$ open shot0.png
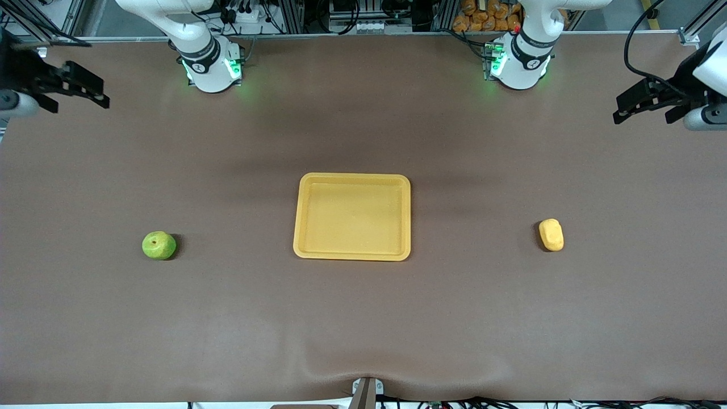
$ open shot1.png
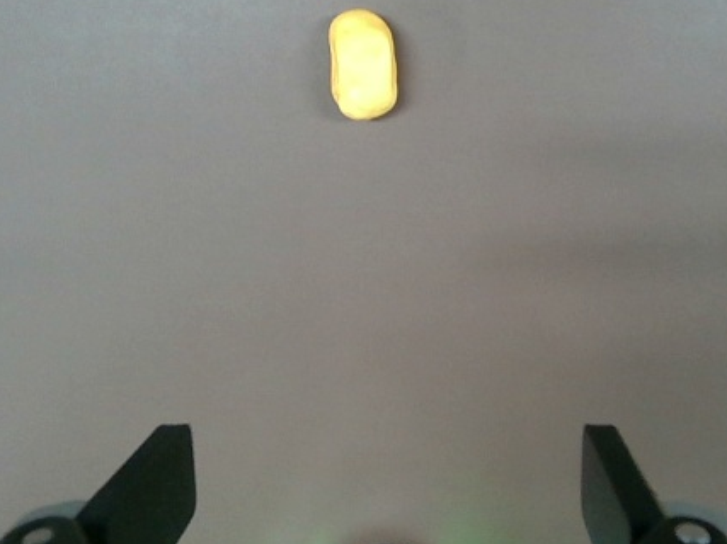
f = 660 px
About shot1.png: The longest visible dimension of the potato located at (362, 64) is 0.091 metres.
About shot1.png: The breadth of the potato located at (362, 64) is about 0.057 metres.
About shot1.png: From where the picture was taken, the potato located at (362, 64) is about 0.537 metres away.
